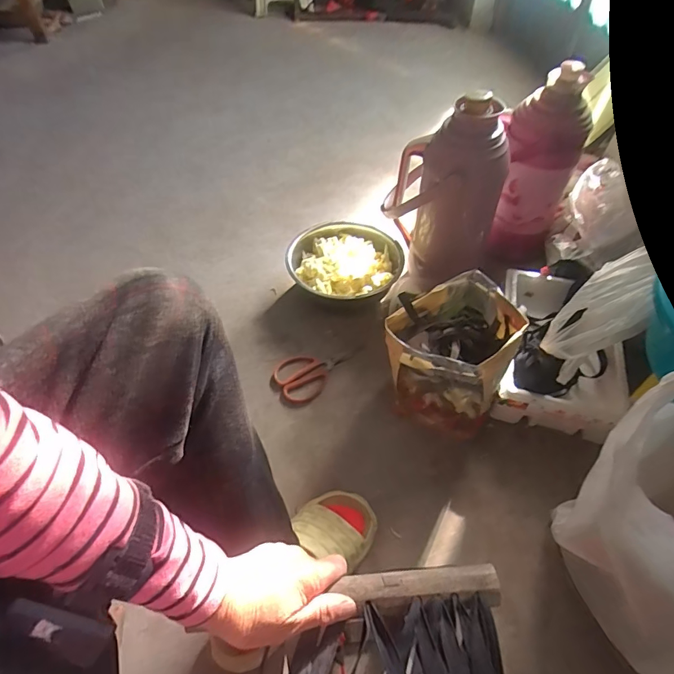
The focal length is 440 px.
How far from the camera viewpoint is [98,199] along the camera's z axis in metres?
1.10

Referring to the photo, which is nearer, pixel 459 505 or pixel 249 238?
pixel 459 505

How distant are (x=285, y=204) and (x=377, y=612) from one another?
1002mm

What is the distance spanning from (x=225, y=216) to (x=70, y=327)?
839 millimetres

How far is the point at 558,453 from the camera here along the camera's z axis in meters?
0.73

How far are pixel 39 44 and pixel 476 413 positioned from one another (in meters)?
2.26

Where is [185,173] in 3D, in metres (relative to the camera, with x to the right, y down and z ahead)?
(-0.423, -0.457, 1.217)

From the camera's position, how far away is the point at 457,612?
0.37 meters

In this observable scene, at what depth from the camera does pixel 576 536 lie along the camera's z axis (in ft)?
1.90

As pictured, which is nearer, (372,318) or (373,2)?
(372,318)

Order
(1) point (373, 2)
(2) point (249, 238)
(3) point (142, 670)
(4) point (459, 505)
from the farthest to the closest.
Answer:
(1) point (373, 2) → (2) point (249, 238) → (4) point (459, 505) → (3) point (142, 670)

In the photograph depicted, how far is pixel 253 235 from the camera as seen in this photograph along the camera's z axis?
1.09 m

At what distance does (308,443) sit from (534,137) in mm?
703

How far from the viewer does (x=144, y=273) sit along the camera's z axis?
38.4 cm

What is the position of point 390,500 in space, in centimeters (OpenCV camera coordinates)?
(8.3, 25.7, 68.9)

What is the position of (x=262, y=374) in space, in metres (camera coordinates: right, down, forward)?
(-0.141, 0.071, 0.824)

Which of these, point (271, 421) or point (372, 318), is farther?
point (372, 318)

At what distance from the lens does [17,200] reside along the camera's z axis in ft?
3.90

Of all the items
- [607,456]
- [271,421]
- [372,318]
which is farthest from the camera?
[372,318]

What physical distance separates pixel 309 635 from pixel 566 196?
96.2cm

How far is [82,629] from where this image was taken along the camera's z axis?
0.953 feet

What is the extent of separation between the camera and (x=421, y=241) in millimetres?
928

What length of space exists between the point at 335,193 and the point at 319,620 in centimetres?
101.1
